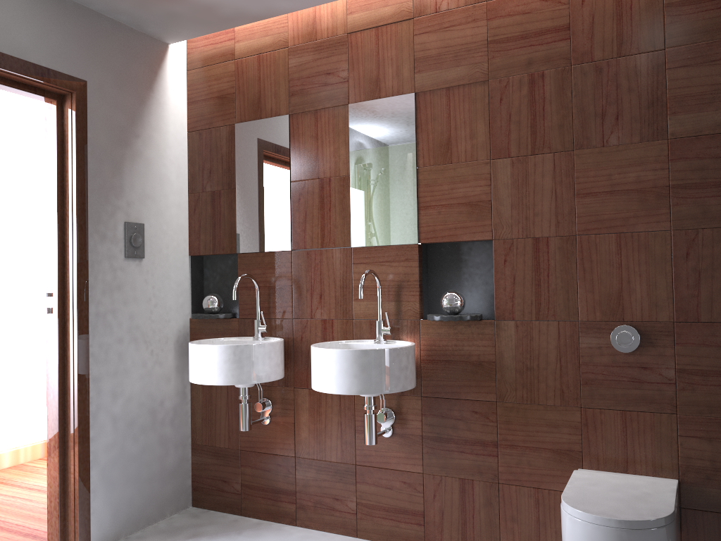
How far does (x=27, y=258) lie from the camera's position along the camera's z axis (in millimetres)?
4109

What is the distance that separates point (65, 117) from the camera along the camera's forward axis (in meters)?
2.64

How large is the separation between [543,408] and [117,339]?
183cm

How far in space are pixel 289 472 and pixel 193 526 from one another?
1.68 feet

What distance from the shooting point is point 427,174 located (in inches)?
102

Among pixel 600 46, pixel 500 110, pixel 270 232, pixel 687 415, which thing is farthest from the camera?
pixel 270 232

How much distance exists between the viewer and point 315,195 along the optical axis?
285 cm

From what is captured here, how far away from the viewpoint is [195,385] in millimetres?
3158

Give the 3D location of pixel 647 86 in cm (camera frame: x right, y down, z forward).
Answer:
(102, -65, 221)

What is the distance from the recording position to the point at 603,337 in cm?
227

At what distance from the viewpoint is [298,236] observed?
114 inches

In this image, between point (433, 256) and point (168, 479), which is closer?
point (433, 256)

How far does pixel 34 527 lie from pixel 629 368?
2.70m

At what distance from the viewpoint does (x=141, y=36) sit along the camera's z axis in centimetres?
295

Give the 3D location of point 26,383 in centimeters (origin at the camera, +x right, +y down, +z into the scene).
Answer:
(-218, 74, 407)

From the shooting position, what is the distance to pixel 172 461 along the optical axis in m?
3.05

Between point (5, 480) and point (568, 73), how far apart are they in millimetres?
3702

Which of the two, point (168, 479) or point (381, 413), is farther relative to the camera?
point (168, 479)

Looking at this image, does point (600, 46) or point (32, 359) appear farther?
point (32, 359)

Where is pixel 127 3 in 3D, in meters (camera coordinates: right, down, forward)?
(-0.99, -1.14, 2.66)

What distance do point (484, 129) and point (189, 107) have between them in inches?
61.8

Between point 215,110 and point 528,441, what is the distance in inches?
83.8

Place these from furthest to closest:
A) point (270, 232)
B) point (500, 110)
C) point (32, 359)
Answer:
1. point (32, 359)
2. point (270, 232)
3. point (500, 110)
